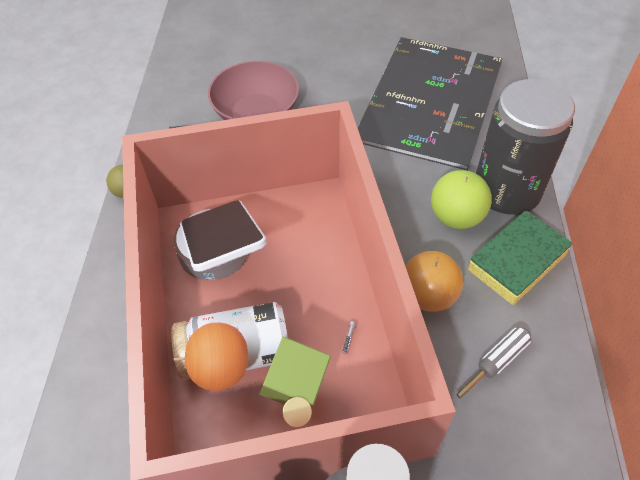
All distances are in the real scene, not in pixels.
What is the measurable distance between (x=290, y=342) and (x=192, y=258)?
12.6 centimetres

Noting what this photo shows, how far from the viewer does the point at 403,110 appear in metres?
0.86

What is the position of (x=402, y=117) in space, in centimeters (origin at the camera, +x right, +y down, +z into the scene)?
(11.5, -17.1, 85.6)

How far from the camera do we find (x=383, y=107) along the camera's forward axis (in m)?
0.87

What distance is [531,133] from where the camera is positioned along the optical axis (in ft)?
2.14

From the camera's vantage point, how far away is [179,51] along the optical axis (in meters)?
0.97

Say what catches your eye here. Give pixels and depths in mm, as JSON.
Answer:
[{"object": "block", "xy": [295, 372], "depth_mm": 551}, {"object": "bowl", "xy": [252, 90], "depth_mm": 897}]

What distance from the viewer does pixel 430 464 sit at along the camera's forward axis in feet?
1.93

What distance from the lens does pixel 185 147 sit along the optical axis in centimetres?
70.4

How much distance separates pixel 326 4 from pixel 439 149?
0.38m

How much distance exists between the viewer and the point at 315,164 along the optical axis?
771mm

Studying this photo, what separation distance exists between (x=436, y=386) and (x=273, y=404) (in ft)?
0.62

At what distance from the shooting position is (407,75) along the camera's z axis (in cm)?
90.8

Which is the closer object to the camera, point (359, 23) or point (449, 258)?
point (449, 258)

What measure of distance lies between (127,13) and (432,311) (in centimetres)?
180.4

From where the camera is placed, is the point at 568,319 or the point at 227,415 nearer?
the point at 227,415

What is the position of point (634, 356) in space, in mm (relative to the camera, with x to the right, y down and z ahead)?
(590, 219, 1150)
